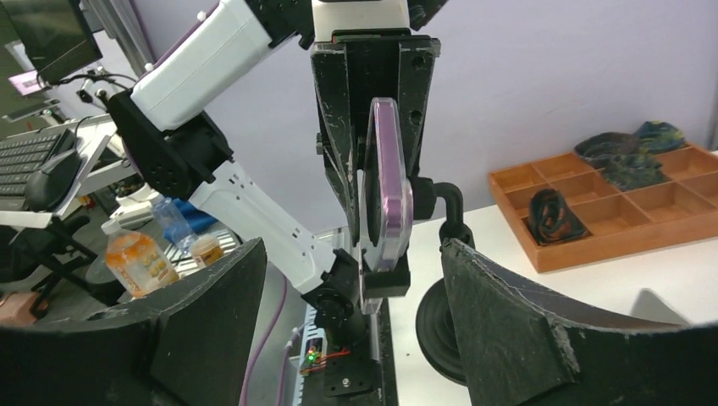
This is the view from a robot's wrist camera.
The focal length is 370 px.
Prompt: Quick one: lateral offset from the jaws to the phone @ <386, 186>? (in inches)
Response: right 0.5 inches

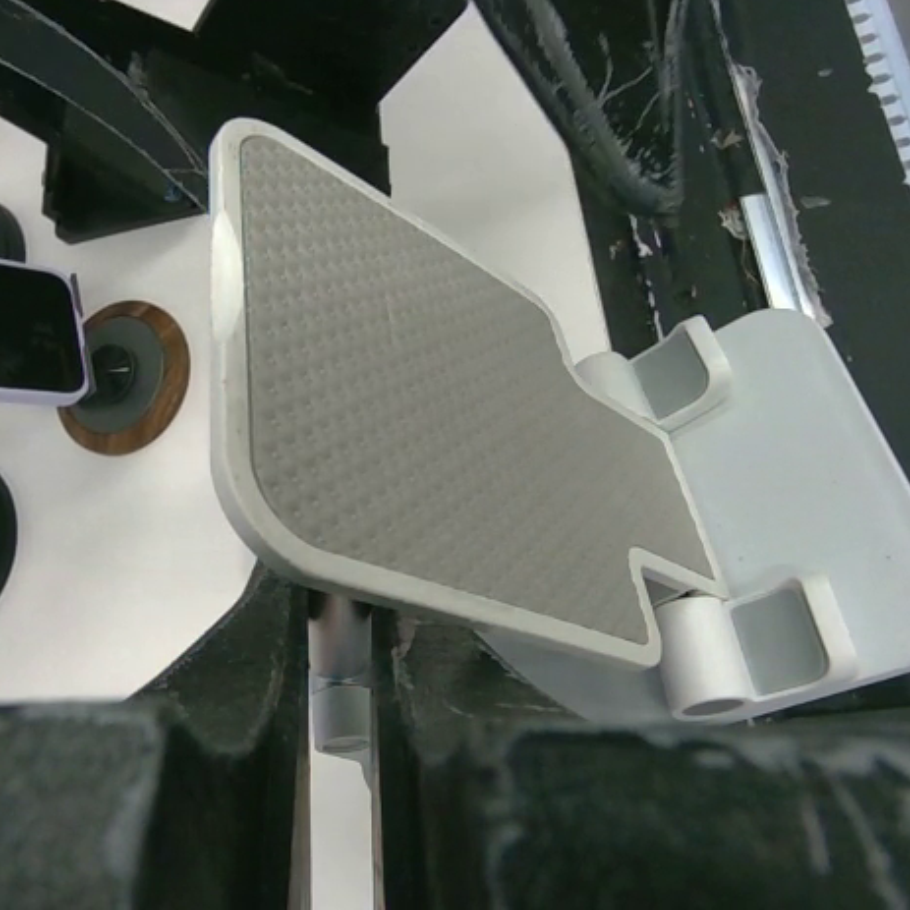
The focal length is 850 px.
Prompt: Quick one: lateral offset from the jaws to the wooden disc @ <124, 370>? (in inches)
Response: left 5.1 inches

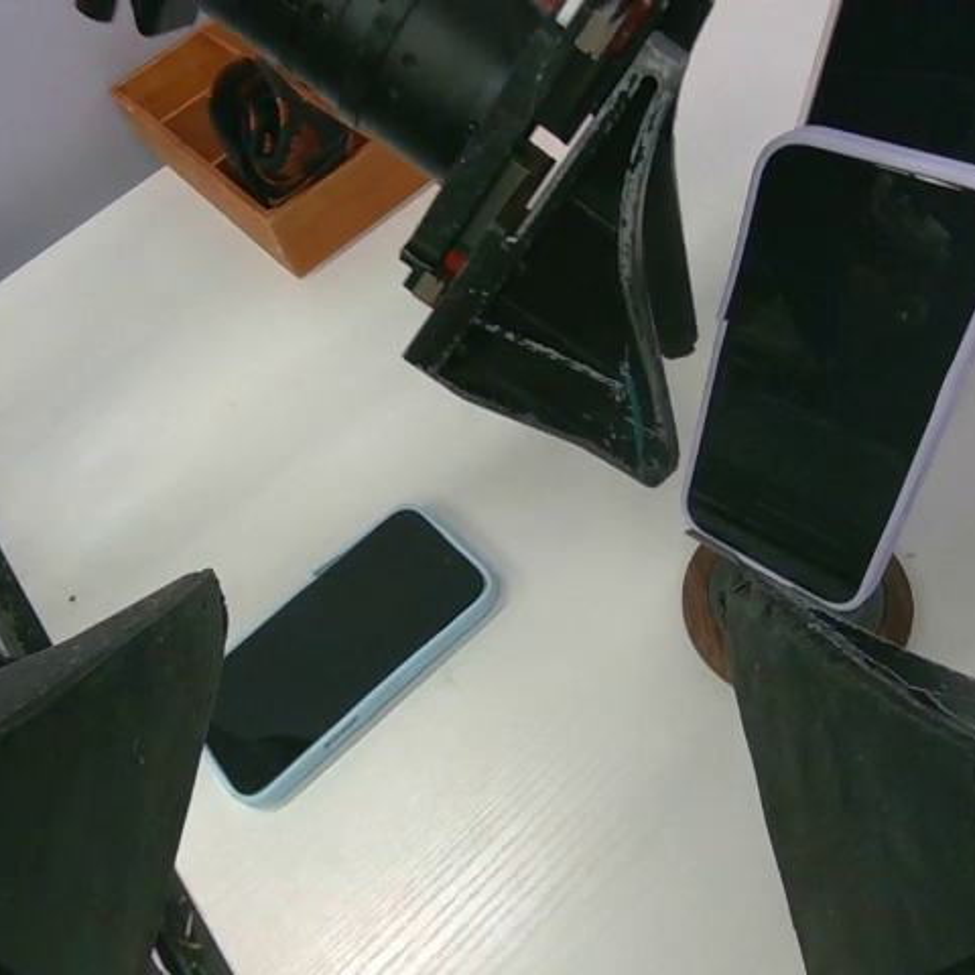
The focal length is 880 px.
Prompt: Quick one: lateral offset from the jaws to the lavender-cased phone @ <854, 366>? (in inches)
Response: right 4.4 inches

